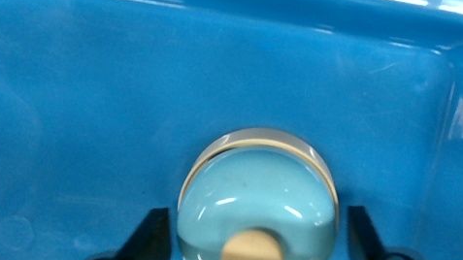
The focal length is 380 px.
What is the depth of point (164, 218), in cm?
14.6
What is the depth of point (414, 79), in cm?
15.0
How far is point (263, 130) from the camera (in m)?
0.151
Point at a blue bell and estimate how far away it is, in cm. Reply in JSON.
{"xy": [258, 223], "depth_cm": 12.0}
